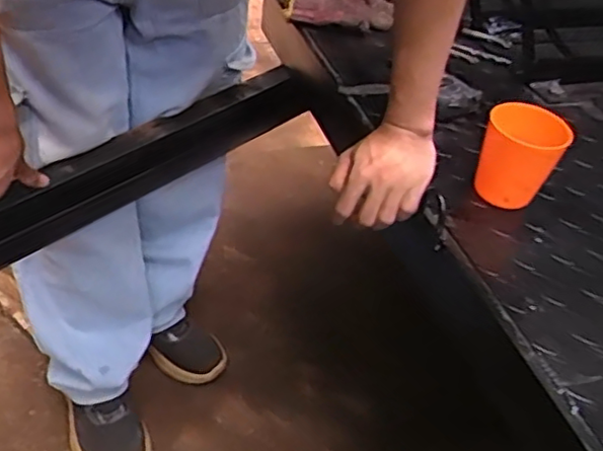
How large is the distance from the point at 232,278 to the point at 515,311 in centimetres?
80.8

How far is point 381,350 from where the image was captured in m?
1.106

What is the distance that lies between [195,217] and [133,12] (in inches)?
15.14

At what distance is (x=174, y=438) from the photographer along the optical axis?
103.1cm

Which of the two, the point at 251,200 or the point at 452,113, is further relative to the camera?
the point at 251,200

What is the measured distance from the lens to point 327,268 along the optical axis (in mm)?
1146

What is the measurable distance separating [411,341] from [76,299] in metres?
0.538

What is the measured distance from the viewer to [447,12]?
498 mm

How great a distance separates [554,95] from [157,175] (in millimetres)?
575

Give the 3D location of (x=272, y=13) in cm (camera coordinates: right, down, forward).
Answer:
(-4.5, -32.6, 97.7)

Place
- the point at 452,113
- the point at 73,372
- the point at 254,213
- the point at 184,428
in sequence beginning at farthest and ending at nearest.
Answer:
the point at 254,213 → the point at 184,428 → the point at 73,372 → the point at 452,113

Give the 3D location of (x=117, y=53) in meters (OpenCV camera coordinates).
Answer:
(-0.214, -0.199, 0.733)

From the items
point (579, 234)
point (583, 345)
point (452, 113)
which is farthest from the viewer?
point (452, 113)

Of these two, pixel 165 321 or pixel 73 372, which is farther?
pixel 165 321

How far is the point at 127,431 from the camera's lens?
987 mm

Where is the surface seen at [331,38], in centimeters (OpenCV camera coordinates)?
(4.1, -25.3, 85.8)

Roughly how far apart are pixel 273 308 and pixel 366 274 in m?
0.225

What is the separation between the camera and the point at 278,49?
3.219 feet

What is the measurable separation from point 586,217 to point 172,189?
589mm

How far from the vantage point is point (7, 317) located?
46.29 inches

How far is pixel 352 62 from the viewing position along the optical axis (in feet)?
2.680

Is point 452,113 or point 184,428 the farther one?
point 184,428

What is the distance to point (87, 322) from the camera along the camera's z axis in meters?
0.937
